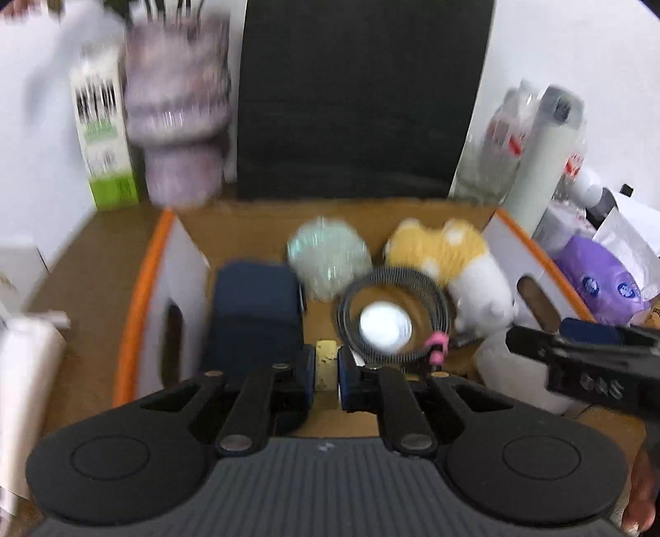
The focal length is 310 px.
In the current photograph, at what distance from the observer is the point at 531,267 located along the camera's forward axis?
9.81 inches

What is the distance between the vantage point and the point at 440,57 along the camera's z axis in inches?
9.35

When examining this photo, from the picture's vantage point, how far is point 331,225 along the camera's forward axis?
0.805ft

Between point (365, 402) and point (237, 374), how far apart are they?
0.353 ft

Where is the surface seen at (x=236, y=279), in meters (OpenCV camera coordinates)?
(-0.069, 0.002, 0.227)

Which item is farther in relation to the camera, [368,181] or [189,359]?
[368,181]

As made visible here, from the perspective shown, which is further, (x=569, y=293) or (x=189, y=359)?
(x=569, y=293)

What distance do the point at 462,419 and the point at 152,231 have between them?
1.155 ft

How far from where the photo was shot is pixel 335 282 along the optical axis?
0.233 metres

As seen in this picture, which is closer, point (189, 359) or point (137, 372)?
point (137, 372)

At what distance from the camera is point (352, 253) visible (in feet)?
0.763

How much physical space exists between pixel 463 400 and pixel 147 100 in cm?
35.4

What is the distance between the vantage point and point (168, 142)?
0.930ft

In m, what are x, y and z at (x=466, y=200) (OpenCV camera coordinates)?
(0.191, -0.103, 0.382)

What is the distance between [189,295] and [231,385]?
0.477 feet

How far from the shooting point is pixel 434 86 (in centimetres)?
26.1

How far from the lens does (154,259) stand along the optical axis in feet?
0.586

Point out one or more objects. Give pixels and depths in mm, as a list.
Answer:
- small yellowish eraser (325, 358): 136 mm
- open cardboard box (136, 313): 146 mm
